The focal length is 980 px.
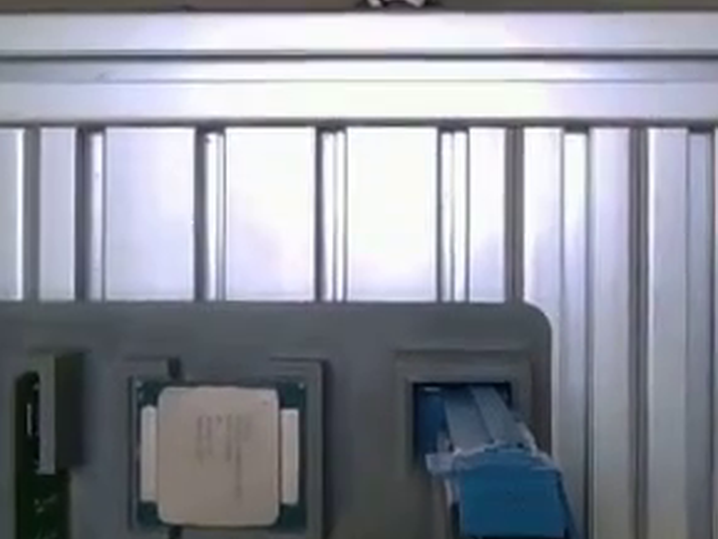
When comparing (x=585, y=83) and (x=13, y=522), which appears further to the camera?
(x=585, y=83)

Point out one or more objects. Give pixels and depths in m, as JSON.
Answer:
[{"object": "matte grey holder", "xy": [227, 346], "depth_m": 0.310}, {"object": "disk", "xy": [498, 507], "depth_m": 0.151}]

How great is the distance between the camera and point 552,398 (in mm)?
307

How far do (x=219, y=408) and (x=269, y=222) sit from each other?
0.062m

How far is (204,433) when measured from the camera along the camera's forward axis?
297 millimetres

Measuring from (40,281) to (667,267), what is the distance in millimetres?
202

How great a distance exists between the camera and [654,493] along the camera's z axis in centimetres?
30.6

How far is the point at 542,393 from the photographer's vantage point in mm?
305

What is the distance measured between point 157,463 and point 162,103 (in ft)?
0.374

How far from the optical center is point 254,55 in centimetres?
31.8

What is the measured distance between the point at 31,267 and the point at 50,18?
81 millimetres

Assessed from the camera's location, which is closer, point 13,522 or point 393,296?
point 13,522

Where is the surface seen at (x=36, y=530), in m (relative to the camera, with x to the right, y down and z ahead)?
(-0.094, 0.077, 0.295)

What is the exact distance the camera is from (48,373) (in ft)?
0.958

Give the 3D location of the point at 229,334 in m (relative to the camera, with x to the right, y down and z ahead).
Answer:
(-0.040, 0.020, 0.311)

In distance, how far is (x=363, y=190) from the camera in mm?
315

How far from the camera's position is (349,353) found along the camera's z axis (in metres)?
0.307
